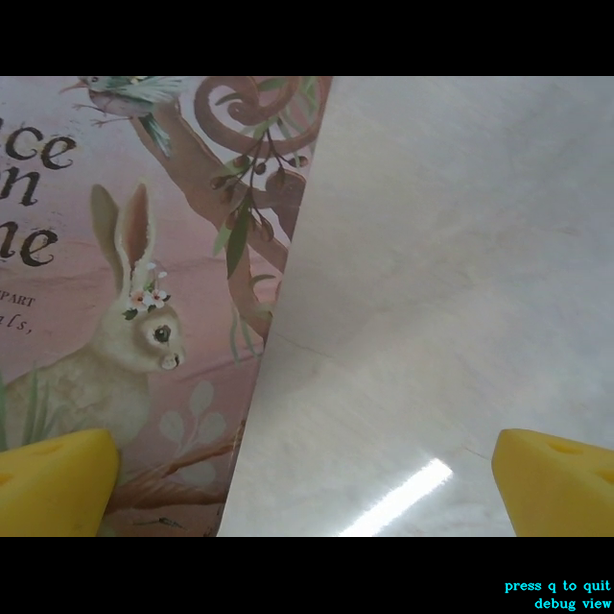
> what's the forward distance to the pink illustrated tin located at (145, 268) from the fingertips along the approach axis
roughly 29 millimetres
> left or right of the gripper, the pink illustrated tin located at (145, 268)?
left
